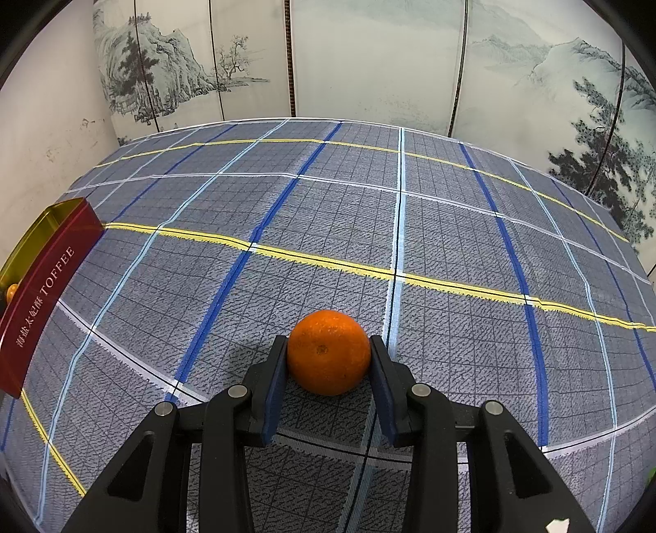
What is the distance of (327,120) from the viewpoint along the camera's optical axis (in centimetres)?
38.5

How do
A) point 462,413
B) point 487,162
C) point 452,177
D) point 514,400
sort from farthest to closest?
1. point 487,162
2. point 452,177
3. point 514,400
4. point 462,413

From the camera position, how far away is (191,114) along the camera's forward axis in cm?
92.7

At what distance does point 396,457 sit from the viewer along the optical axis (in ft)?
0.295

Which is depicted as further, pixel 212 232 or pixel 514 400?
pixel 212 232

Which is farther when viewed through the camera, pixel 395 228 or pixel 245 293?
pixel 395 228

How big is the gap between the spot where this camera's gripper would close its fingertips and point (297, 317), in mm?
25

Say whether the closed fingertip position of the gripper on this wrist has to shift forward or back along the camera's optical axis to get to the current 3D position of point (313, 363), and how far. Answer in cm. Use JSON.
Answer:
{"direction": "back", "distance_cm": 3.2}

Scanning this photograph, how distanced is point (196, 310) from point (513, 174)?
435 mm

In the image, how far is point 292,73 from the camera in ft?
1.882

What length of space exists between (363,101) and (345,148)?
482 millimetres

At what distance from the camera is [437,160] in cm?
28.1

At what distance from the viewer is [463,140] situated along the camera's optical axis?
0.588 meters

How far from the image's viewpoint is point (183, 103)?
0.879m

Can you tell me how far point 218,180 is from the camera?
249 millimetres

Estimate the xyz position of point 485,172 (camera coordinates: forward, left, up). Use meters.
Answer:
(0.271, -0.218, 0.144)

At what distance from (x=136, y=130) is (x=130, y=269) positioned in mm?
1606

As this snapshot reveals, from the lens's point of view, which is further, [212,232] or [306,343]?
[212,232]

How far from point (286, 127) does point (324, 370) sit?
400mm

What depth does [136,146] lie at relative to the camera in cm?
43.4

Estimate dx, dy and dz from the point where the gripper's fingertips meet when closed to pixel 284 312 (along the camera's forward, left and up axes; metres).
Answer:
(0.012, 0.024, 0.017)

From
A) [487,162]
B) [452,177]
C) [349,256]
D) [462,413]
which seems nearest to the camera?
[462,413]

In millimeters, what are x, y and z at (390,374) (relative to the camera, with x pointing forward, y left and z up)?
(86, -24, -35)

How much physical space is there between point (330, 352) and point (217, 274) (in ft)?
0.337

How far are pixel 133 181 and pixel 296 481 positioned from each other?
1.385ft

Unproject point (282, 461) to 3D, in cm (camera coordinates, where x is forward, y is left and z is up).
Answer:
(9.0, 1.9, -8.2)

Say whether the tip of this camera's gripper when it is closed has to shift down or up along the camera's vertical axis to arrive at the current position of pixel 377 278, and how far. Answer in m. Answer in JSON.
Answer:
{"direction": "up", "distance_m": 0.036}
